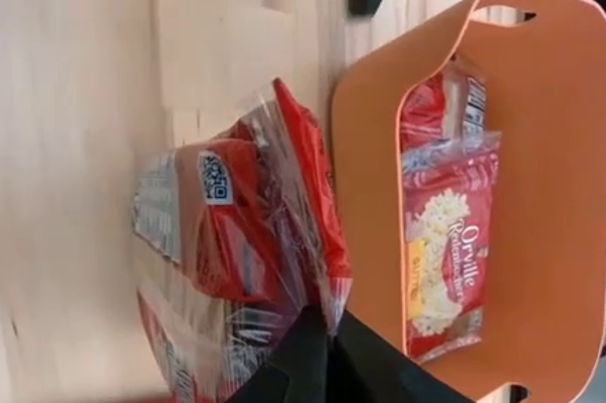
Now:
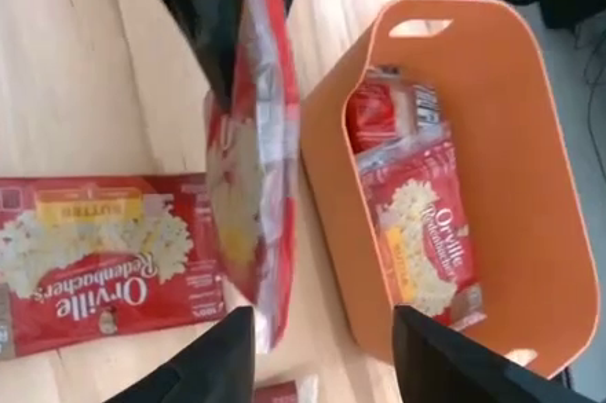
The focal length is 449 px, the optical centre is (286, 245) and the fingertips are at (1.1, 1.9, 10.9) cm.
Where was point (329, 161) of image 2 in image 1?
[368, 152]
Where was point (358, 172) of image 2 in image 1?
[400, 172]
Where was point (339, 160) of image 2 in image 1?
[382, 154]
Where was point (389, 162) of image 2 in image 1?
[429, 166]
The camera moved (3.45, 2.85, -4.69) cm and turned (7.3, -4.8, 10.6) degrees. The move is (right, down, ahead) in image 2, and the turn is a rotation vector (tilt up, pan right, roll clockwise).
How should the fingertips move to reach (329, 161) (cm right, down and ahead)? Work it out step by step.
Same point in image 1: (368, 152)
Lens distortion: small
With the camera's turn undone = (368, 152) rotated by (-7.3, 4.8, -10.6) degrees = (392, 192)
Disparity in x = 392 - 329 = 63 px
Pixels from centre = 392 - 286 = 106 px
Depth = (focal length · move right - pixels from centre · move ahead) / disparity = (449 · 3.45 - 106 · (-4.69)) / 63 = (1549.05 - (-497.14)) / 63 = 2046.19 / 63 = 32.5 cm
Right of the camera = (x - centre x) · depth / focal length = (329 - 286) · 32.5 / 449 = 3.1 cm
Down from the camera = (y - centre y) · depth / focal length = (161 - 245) · 32.5 / 449 = -6.1 cm
From the fingertips = (right, down, depth) - fingertips = (3.1, -6.1, 32.5) - (1.1, 1.9, 10.9) = (2.0, -8.0, 21.6) cm
Would closing now pinch that exact spot? no
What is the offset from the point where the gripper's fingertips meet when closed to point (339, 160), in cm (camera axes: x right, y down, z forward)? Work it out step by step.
Same point in image 1: (382, 154)
Lens distortion: small
With the camera's turn undone = (382, 154) rotated by (-7.3, 4.8, -10.6) degrees = (406, 191)
Disparity in x = 406 - 339 = 67 px
Pixels from centre = 406 - 286 = 120 px
Depth = (focal length · move right - pixels from centre · move ahead) / disparity = (449 · 3.45 - 120 · (-4.69)) / 67 = (1549.05 - (-562.8)) / 67 = 2111.85 / 67 = 31.5 cm
Right of the camera = (x - centre x) · depth / focal length = (339 - 286) · 31.5 / 449 = 3.7 cm
Down from the camera = (y - centre y) · depth / focal length = (160 - 245) · 31.5 / 449 = -6.0 cm
From the fingertips = (right, down, depth) - fingertips = (3.7, -6.0, 31.5) - (1.1, 1.9, 10.9) = (2.6, -7.9, 20.6) cm
Would closing now pinch that exact spot? no
